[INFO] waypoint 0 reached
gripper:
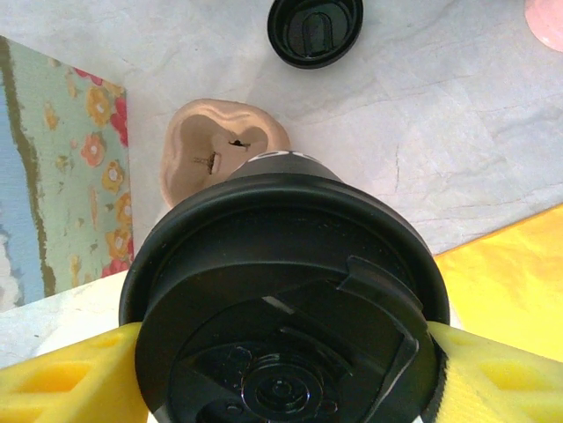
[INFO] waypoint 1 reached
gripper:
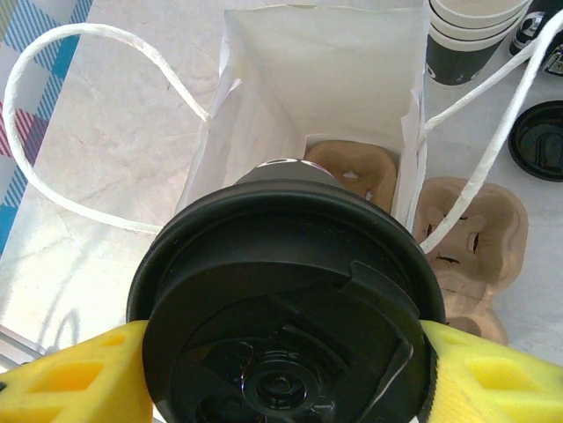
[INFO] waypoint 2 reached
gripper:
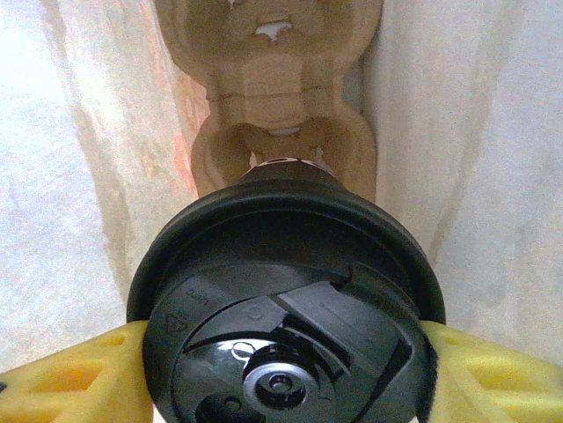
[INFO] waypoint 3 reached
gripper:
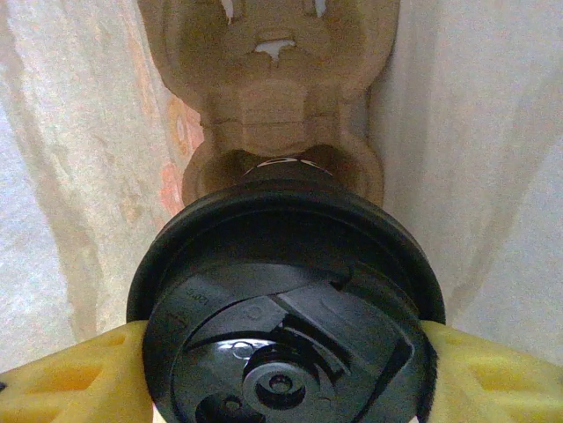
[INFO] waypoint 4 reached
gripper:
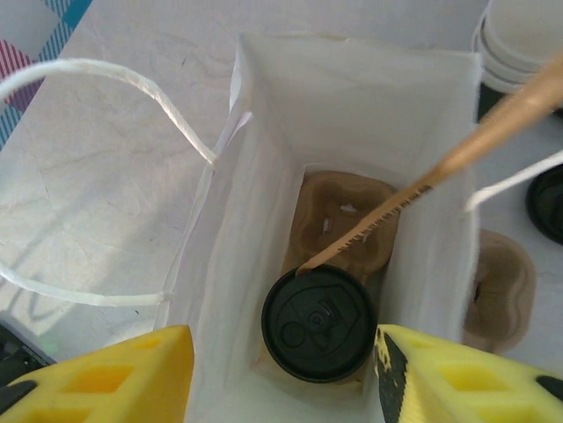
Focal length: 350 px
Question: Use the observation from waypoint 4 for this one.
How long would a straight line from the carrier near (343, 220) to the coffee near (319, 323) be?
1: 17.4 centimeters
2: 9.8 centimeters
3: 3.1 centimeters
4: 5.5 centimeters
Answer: 1: 17.4 centimeters

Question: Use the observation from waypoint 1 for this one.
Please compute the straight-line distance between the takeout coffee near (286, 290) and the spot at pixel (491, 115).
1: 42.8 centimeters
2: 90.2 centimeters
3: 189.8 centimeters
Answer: 1: 42.8 centimeters

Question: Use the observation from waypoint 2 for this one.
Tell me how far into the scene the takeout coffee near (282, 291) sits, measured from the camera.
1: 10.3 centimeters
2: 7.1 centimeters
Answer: 2: 7.1 centimeters

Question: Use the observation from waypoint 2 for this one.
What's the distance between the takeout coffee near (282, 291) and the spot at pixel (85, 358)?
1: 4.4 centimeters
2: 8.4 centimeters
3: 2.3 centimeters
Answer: 1: 4.4 centimeters

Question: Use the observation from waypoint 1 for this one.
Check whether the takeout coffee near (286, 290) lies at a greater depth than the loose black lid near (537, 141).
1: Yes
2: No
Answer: 2: No

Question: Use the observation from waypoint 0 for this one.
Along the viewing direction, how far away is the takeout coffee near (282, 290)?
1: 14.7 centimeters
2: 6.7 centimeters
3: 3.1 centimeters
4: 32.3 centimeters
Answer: 2: 6.7 centimeters

